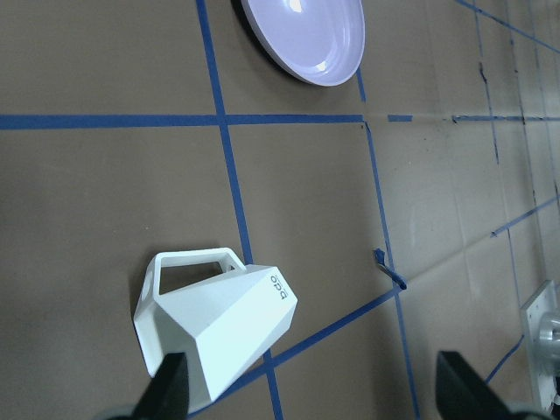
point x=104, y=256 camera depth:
29 centimeters.
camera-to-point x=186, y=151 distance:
35 centimeters.
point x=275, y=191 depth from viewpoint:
42 centimeters.
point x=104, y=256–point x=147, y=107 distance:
12 centimeters.
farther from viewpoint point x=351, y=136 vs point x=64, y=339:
Point x=351, y=136.
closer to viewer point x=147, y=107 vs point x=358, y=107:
Point x=147, y=107.
